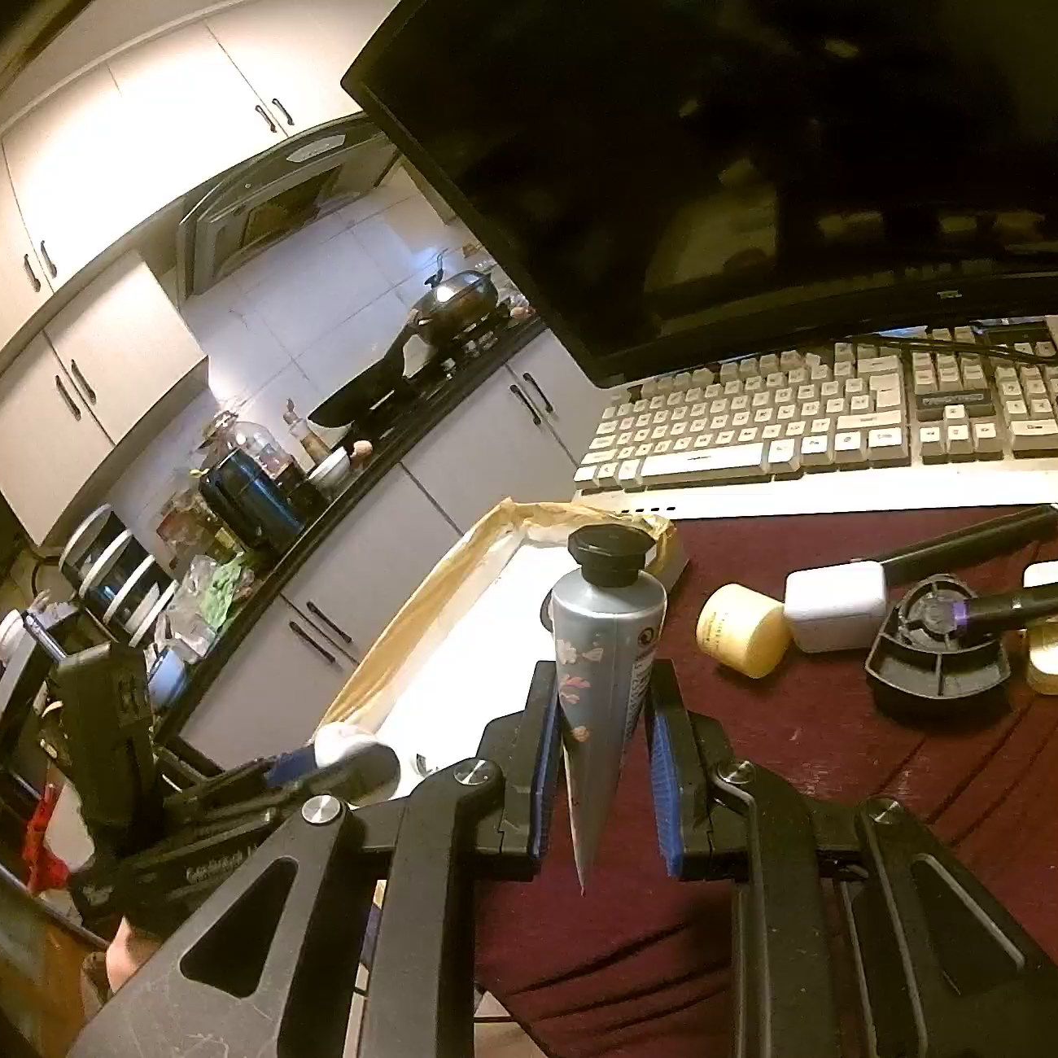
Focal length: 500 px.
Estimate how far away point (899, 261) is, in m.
0.25
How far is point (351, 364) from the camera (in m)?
1.27
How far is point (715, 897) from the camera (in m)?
0.16
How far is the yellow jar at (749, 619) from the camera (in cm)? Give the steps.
Physical size ≈ 3.7 cm
Edge pixels: (726, 667), (763, 593)
Size in the image = sqrt((763 - 726)^2 + (667 - 593)^2) = 83 px
Depth = focal length * physical size / size in the image = 500 * 3.7 / 83 = 22.3 cm
